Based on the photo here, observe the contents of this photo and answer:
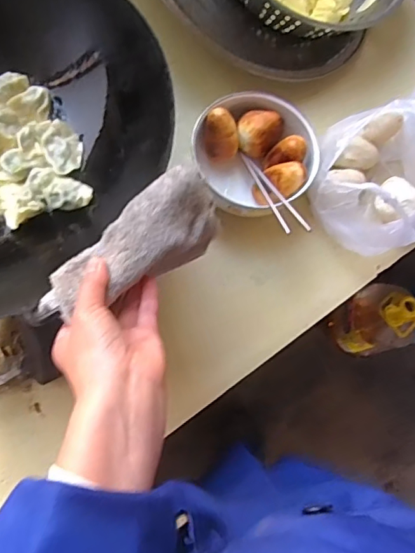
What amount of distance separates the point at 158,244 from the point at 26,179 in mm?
258

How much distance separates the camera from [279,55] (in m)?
0.806

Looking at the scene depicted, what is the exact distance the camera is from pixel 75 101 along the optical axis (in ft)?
2.081

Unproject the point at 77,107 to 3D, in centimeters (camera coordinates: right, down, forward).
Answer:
(-16.9, -22.1, 63.4)

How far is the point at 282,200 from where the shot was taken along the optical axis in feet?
2.224

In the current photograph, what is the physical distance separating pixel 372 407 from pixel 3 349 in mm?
1078

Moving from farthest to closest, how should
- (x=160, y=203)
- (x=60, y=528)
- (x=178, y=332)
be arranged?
(x=178, y=332) > (x=160, y=203) > (x=60, y=528)

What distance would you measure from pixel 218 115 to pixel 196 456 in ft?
3.606

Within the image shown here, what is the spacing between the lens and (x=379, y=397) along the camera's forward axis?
144.9cm

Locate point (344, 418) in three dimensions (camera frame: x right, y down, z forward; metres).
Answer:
(0.358, 0.372, 1.387)

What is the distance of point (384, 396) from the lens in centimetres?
146.9

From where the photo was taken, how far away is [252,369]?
69.8cm

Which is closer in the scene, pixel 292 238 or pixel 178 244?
pixel 178 244

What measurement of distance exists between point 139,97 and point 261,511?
454mm

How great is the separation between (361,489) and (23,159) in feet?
1.739

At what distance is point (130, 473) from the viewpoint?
338 mm

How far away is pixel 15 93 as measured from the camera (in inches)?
23.95

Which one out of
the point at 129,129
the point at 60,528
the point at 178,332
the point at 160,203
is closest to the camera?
the point at 60,528

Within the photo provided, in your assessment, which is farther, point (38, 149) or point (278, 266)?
point (278, 266)

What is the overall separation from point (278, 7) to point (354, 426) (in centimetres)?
107.2

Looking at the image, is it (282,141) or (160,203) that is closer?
(160,203)

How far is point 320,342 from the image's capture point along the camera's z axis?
145.1 cm

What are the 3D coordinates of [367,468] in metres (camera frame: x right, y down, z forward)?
(0.403, 0.482, 1.344)
